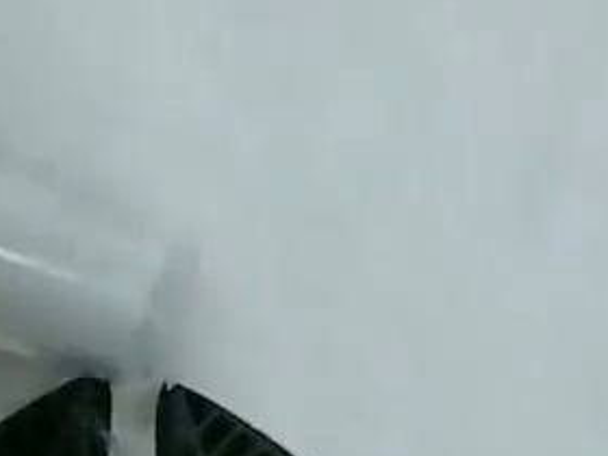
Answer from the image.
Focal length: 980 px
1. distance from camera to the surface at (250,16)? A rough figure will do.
12 cm
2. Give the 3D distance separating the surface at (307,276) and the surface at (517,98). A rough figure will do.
3 cm
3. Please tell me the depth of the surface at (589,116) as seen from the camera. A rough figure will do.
13 cm
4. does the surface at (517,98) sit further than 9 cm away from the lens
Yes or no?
yes
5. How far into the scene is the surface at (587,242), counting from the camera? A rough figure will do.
13 cm
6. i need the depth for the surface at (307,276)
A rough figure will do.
13 cm
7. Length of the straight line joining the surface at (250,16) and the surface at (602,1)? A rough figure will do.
4 cm
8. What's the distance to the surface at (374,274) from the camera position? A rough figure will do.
13 cm
